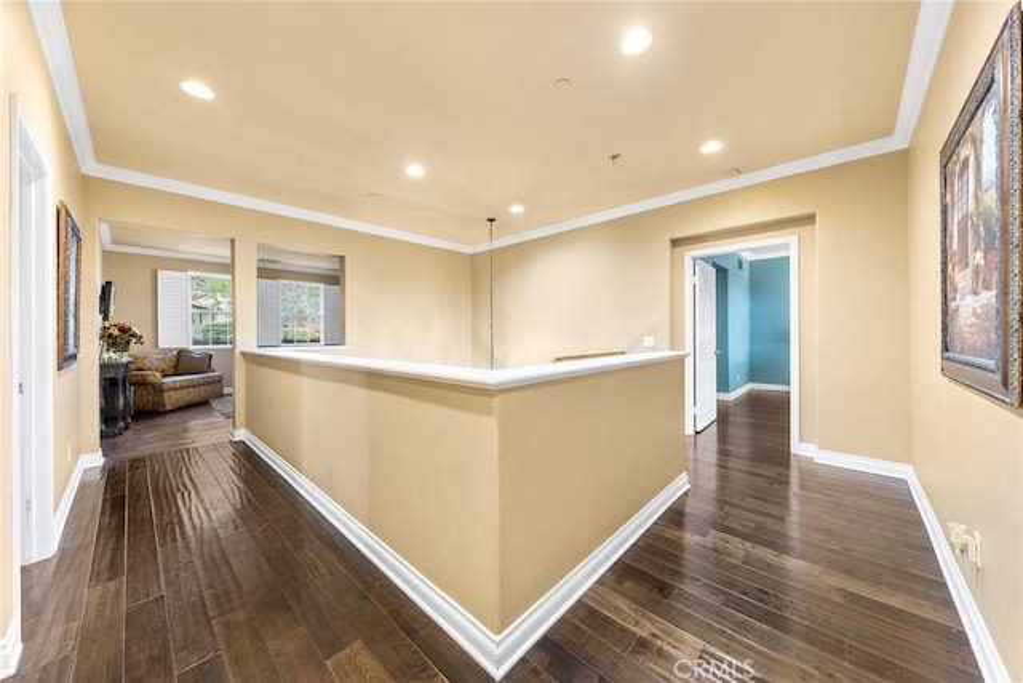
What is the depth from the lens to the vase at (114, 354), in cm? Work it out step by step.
Opposite edges: (100, 352), (130, 353)
True size across the view ≈ 37.0 cm
Apparent size = sqrt((130 - 100)^2 + (353 - 352)^2) = 30 px
Focal length ≈ 390 px
Depth = focal length * true size / apparent size = 390 * 37.0 / 30 = 481.0 cm
